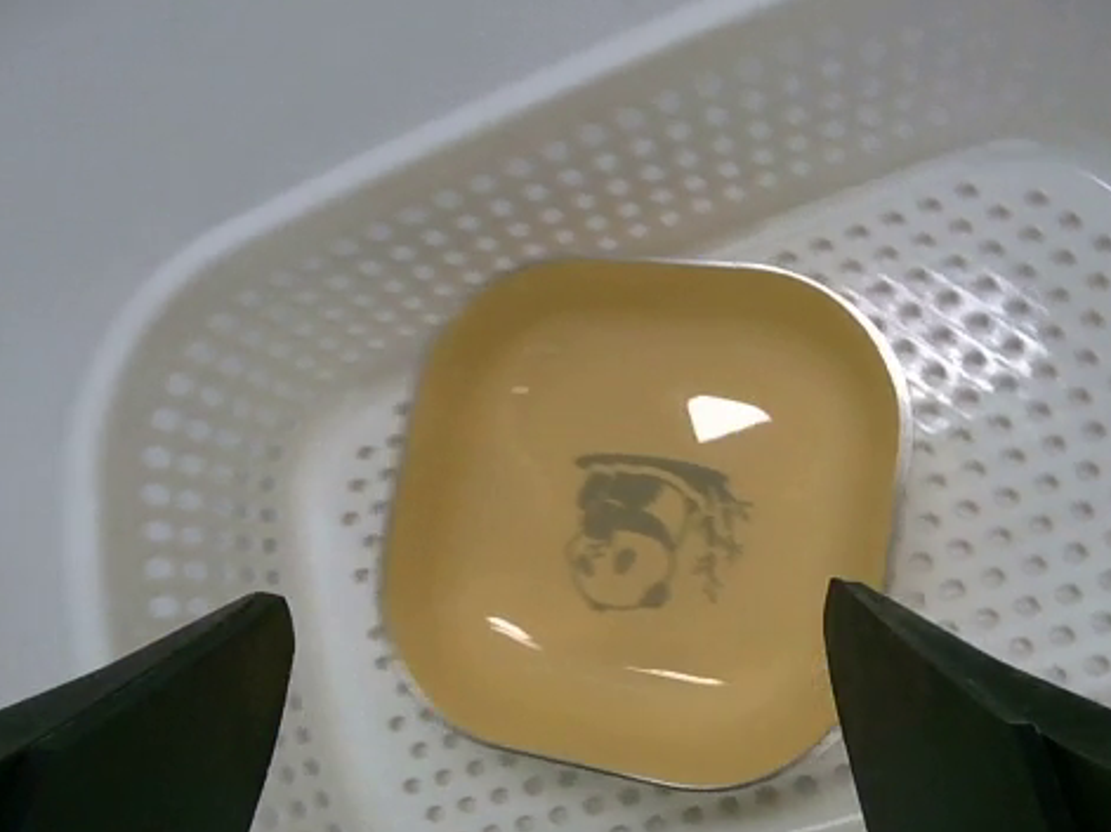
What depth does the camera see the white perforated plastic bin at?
11.1 inches

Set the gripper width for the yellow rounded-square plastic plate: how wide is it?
6.1 inches

